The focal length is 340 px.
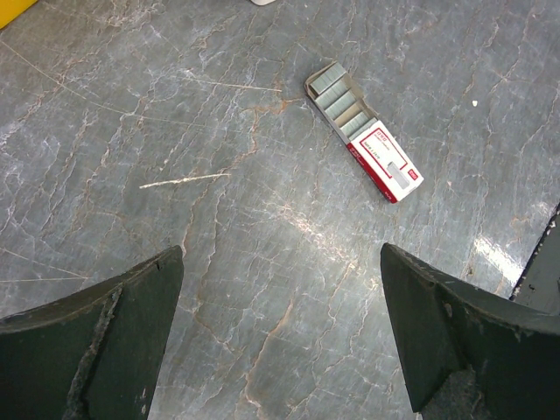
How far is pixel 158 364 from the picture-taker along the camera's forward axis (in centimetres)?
12.3

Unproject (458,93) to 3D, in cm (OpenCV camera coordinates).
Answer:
(18.4, -12.5, 36.0)

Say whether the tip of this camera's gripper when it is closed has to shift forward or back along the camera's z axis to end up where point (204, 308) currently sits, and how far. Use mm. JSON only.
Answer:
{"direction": "forward", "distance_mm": 114}

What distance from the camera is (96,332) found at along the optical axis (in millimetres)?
82

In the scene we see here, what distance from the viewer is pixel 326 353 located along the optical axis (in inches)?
11.27

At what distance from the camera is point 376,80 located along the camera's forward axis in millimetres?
333

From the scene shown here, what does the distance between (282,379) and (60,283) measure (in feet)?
0.59

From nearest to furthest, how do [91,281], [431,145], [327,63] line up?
1. [91,281]
2. [327,63]
3. [431,145]

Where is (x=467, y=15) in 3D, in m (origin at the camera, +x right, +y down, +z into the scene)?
(0.203, -0.218, 0.378)

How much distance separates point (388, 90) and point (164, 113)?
21.1 centimetres

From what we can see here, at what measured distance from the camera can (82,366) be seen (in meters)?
0.08

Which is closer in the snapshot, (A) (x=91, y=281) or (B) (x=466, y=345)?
(B) (x=466, y=345)

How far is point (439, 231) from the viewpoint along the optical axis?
1.090ft

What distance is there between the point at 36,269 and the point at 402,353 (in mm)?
243

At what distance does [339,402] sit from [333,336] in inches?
2.14

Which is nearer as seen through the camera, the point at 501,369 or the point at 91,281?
the point at 501,369

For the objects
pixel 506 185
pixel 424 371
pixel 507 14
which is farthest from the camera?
pixel 507 14

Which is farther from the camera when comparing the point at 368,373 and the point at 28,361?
the point at 368,373

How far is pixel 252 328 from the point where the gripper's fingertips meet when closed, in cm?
14.5

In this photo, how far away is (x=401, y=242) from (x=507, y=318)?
255 mm

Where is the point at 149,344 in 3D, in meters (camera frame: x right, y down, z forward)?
(-0.045, 0.044, 0.113)

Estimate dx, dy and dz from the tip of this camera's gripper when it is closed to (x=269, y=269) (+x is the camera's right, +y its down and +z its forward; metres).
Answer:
(-0.010, 0.028, 0.132)

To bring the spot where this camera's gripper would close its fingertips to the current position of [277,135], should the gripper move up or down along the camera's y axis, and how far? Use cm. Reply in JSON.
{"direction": "up", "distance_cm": 8.5}

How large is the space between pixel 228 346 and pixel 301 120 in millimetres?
199

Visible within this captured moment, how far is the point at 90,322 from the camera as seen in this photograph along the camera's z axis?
7.9cm

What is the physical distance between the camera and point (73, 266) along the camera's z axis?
0.792ft

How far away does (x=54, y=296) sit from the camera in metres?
0.24
